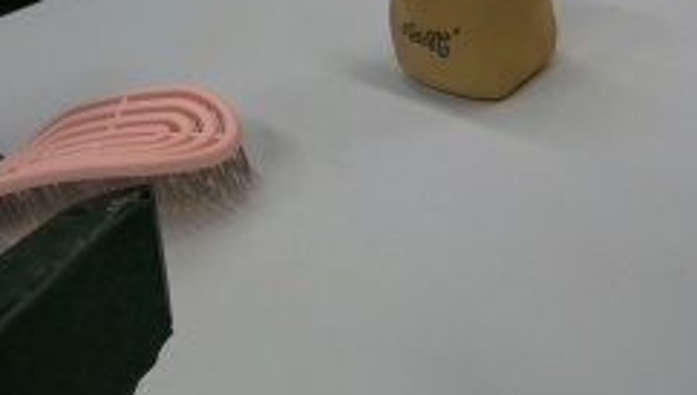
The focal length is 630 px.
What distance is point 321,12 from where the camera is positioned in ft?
1.416

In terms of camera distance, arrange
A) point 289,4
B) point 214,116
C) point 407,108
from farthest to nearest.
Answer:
point 289,4 → point 407,108 → point 214,116

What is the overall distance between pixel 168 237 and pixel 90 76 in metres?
0.204

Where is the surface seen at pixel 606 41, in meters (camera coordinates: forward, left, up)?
(0.318, -0.138, 0.083)

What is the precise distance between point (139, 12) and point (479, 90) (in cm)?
32.7

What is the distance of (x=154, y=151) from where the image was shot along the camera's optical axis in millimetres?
274

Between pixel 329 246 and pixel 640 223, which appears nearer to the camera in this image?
pixel 640 223

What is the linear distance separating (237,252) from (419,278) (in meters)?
0.077

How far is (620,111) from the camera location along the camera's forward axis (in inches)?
10.61

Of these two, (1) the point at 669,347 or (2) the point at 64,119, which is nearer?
(1) the point at 669,347

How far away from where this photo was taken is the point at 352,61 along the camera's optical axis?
1.193 feet

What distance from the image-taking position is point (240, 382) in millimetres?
206

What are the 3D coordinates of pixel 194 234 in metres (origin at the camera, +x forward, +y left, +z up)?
(0.271, 0.064, -0.015)

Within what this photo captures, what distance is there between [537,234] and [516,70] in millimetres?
98

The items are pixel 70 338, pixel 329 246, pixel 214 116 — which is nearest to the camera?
pixel 70 338

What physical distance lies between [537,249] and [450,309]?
0.130ft

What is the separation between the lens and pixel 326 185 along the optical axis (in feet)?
0.903

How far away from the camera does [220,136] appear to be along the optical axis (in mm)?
276

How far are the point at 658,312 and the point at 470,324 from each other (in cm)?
5.8

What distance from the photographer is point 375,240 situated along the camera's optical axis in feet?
0.794

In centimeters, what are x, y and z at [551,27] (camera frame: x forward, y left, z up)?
(29.3, -9.9, 8.3)

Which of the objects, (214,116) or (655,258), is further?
(214,116)

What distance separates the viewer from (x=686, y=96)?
0.872 feet
